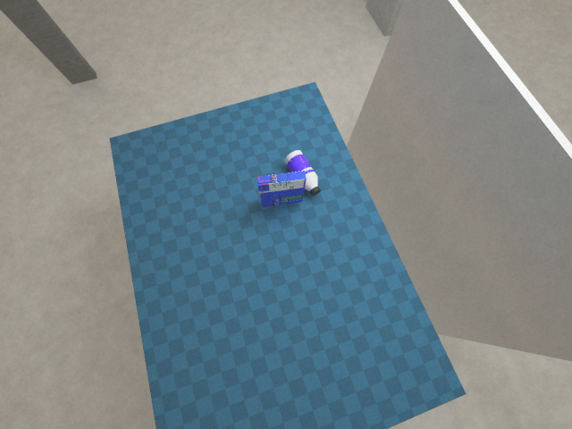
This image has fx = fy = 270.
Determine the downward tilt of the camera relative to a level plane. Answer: around 72 deg
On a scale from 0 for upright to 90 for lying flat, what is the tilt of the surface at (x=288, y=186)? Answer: around 1 deg
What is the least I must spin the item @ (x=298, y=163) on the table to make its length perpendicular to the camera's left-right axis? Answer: around 30 deg
